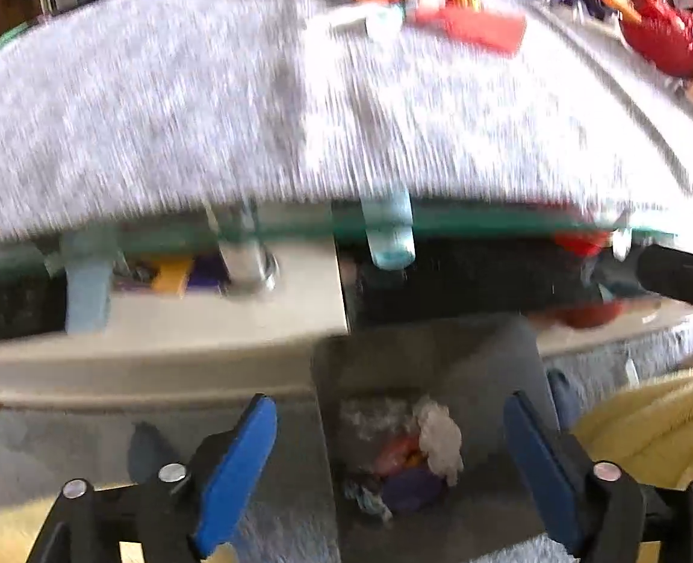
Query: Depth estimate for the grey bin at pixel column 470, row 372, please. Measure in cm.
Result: 27.5 cm
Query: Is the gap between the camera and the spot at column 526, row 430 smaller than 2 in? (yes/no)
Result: no
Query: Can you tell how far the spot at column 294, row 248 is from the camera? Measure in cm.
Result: 32.4 cm
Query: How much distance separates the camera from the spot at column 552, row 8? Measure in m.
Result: 0.396 m
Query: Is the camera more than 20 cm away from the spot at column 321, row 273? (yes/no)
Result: yes
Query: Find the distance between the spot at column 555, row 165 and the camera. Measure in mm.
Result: 172 mm
